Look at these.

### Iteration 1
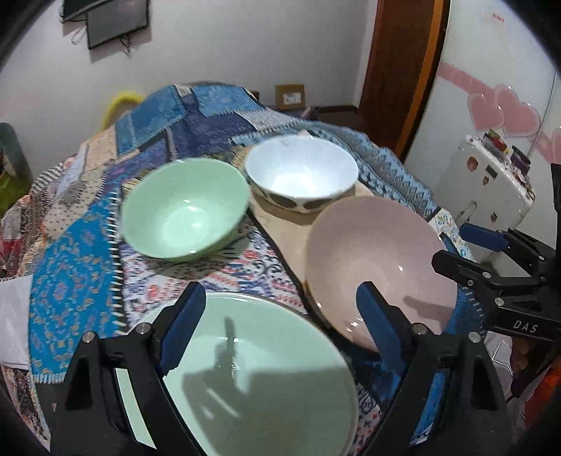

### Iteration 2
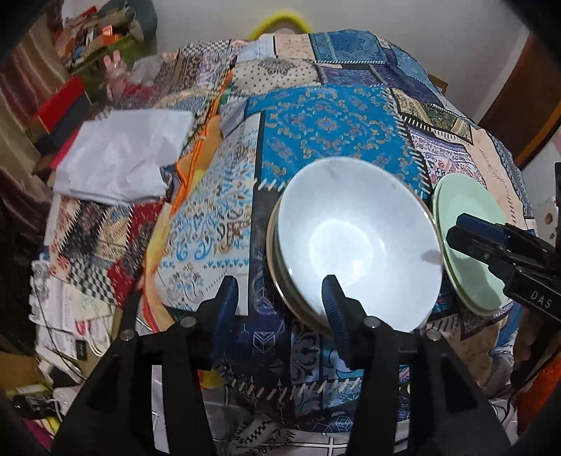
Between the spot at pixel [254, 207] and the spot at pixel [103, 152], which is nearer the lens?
spot at pixel [254, 207]
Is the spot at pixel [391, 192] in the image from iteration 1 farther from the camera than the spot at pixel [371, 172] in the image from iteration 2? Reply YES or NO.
YES.
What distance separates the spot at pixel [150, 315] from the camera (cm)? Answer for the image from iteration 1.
14.1
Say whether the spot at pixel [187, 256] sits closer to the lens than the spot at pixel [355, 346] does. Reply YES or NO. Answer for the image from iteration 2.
NO.
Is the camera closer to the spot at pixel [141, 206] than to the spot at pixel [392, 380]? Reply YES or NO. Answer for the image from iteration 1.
NO.
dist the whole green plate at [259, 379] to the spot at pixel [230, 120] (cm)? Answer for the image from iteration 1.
52.8
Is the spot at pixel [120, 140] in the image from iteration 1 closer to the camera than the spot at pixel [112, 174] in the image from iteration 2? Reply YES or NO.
NO.
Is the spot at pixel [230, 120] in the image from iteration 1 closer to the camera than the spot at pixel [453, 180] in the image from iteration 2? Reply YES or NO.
NO.
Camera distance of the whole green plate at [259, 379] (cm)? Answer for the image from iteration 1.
13.4
